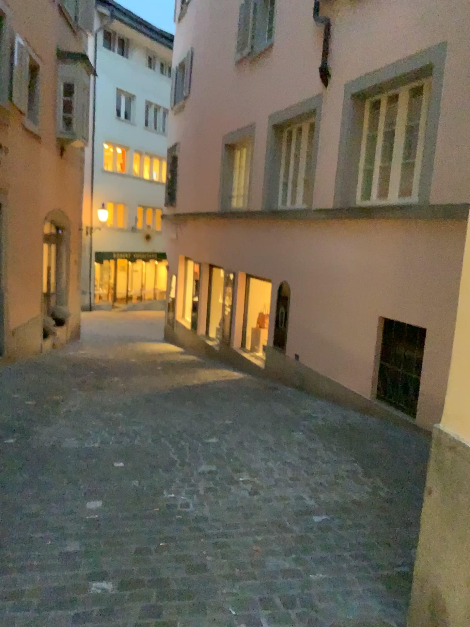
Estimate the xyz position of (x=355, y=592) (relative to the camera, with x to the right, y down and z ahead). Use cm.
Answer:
(54, 127, 233)

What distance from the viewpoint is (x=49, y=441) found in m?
4.47

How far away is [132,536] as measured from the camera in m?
2.81

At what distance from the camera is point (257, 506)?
3.21m

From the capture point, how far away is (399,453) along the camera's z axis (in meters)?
4.34

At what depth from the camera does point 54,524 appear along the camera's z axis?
9.61 ft

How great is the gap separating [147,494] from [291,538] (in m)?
1.04

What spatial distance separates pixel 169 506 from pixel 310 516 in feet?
2.81

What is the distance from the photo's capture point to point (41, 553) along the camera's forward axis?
103 inches

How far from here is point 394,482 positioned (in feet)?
12.1

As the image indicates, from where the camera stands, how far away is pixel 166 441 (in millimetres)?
4562

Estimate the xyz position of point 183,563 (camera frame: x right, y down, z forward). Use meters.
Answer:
(-0.25, 1.25, 2.55)

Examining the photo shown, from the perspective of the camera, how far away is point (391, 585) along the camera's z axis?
2.39 metres

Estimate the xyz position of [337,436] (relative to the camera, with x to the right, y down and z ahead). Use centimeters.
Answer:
(95, 118, 478)
